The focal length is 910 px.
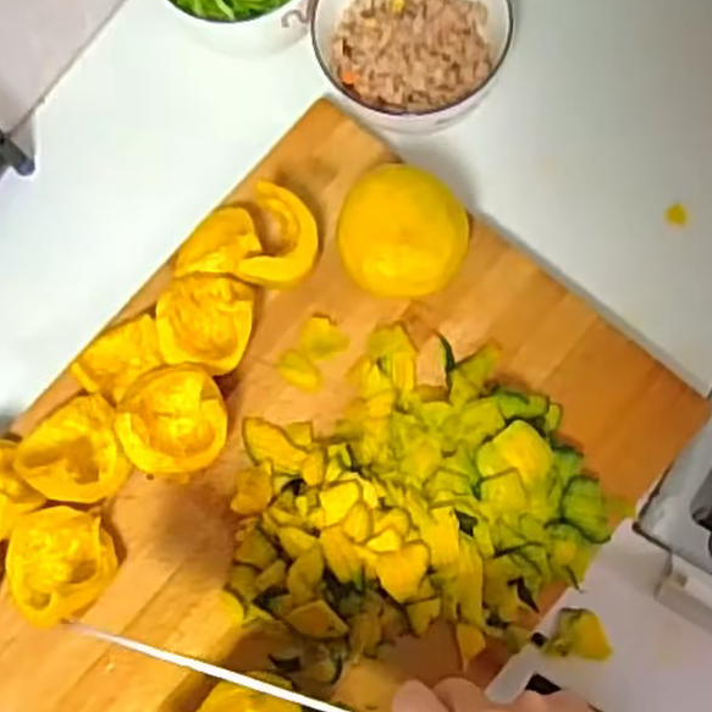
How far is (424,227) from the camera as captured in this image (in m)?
0.502

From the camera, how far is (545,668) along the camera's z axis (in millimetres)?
495

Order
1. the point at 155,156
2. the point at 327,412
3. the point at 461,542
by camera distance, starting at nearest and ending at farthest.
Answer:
the point at 461,542, the point at 327,412, the point at 155,156

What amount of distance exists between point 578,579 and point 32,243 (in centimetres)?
40.1

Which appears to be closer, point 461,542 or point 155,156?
point 461,542

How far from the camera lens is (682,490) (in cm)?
51.6

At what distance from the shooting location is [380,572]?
1.570 ft

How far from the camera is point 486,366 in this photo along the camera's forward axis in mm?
524

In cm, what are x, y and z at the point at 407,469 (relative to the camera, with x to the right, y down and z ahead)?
(2.9, 6.4, 50.5)

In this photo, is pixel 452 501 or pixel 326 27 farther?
pixel 326 27

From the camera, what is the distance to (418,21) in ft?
1.835

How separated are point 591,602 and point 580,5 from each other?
37.7 cm

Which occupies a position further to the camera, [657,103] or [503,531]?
[657,103]

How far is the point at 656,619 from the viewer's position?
49.3cm

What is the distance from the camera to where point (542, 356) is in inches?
20.81

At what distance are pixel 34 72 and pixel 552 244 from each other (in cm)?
33.7

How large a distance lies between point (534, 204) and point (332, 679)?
31.5 centimetres

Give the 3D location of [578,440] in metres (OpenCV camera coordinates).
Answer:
(0.128, 0.048, 0.512)

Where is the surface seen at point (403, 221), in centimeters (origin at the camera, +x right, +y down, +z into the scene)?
(2.7, -7.1, 50.3)

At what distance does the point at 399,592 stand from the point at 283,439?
0.370ft

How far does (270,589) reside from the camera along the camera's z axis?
49.5 centimetres

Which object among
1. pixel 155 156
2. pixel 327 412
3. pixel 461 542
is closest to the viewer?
pixel 461 542
